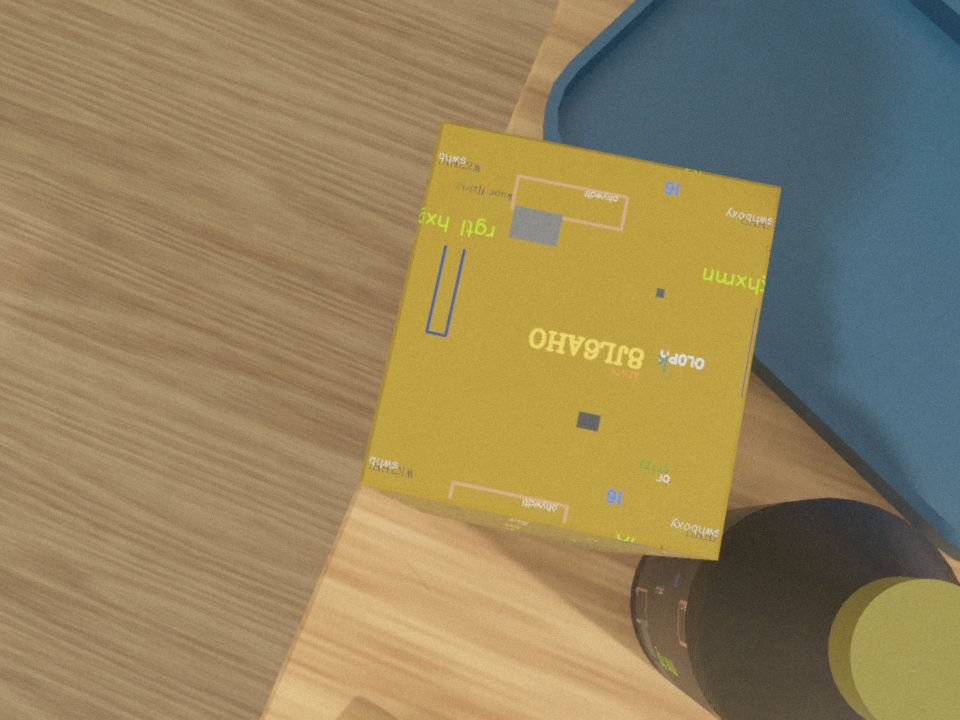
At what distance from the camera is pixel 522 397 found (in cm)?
19.1

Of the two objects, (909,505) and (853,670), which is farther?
(909,505)

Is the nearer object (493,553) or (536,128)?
(493,553)

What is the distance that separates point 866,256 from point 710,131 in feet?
0.244

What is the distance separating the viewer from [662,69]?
406 millimetres

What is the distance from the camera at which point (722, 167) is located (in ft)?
1.311

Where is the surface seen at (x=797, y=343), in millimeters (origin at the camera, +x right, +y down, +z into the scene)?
(116, -6, 388)

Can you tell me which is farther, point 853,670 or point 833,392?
point 833,392

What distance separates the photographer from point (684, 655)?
0.275 m

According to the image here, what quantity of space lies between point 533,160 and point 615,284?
28mm

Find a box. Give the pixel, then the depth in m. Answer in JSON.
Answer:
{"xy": [573, 345], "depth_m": 0.193}

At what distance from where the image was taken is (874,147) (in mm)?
400

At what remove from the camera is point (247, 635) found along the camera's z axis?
1.084 meters

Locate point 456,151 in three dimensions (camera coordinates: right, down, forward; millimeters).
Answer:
(-4, -39, 199)

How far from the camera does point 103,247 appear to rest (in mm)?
1155

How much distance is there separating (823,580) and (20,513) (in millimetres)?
1045

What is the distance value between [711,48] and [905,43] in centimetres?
7.4

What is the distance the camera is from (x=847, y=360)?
1.269 feet
